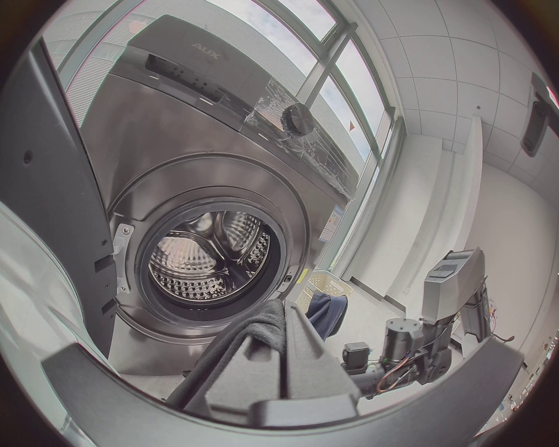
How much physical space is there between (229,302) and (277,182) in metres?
0.347

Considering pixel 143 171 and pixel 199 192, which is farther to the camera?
pixel 199 192

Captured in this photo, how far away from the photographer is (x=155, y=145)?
0.478 feet

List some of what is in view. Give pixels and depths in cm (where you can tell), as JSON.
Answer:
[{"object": "grey garment", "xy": [256, 329]}, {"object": "drum", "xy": [210, 256], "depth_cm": 57.0}]

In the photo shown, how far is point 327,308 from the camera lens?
0.634 meters

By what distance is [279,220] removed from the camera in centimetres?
31.6

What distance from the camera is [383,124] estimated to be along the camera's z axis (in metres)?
1.702

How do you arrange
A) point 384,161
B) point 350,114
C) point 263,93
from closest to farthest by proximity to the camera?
point 263,93
point 350,114
point 384,161

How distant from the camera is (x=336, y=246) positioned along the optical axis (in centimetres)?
203.5

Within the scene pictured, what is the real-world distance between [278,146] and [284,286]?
0.360 metres

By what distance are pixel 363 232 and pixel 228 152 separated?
219.8 cm

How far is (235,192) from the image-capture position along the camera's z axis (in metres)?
0.242

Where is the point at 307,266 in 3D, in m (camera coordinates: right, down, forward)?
(0.082, 0.127, 0.433)

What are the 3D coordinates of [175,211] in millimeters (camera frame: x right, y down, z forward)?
(-150, -17, 194)

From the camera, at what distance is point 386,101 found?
1.529 m

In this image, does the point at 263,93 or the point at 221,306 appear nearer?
the point at 263,93

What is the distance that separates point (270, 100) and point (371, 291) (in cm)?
258.2

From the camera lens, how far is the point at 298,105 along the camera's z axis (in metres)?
0.217
